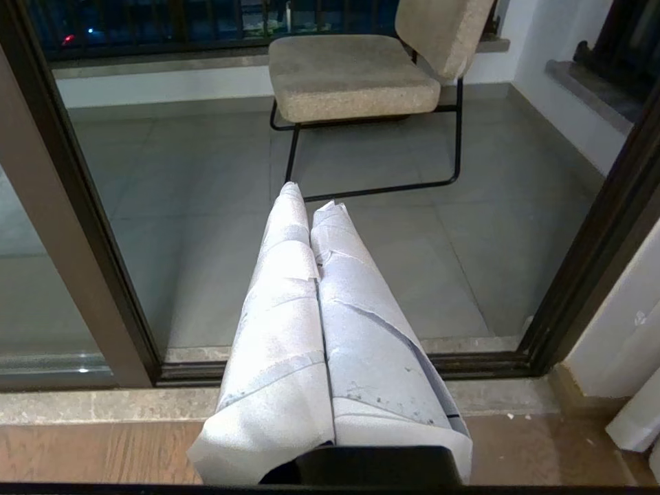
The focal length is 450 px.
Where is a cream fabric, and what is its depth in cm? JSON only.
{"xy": [344, 76], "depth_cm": 152.3}
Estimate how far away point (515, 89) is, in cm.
215.9
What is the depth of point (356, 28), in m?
2.13
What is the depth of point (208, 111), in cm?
221.0
